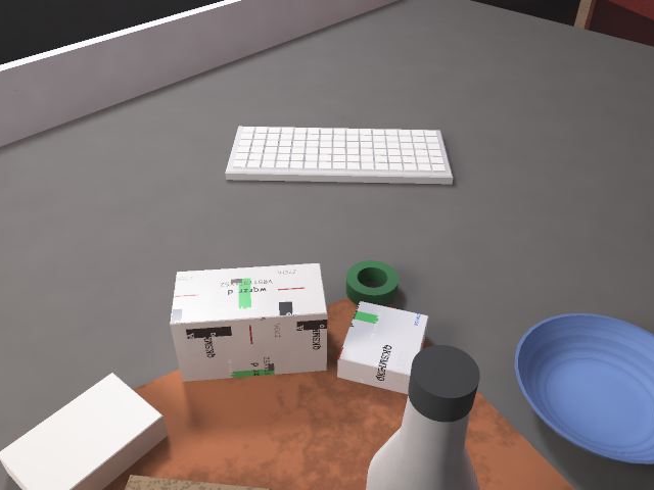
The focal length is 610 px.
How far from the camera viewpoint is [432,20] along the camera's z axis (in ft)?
4.32

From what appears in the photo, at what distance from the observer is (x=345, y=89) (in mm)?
1040

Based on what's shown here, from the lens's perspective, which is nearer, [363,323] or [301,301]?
[301,301]

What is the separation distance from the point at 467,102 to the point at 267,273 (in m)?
0.60

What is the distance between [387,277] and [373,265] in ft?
0.07

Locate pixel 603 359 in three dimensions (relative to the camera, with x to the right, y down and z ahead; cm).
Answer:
(25.8, 10.7, 56.6)

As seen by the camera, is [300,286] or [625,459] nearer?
[625,459]

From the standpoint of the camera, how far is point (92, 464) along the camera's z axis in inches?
17.87

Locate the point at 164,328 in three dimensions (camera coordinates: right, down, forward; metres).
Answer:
(-0.161, 0.082, 0.602)

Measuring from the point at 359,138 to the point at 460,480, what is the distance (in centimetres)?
64.0

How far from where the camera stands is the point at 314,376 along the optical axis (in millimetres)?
556

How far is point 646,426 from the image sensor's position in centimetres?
51.3

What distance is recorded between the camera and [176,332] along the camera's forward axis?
0.51 metres

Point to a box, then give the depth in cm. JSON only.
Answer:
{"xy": [381, 346], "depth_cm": 54.8}

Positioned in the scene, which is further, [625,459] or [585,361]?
[585,361]

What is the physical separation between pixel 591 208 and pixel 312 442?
0.49m

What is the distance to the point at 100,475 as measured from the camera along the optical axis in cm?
45.9

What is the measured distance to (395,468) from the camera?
30.1 cm
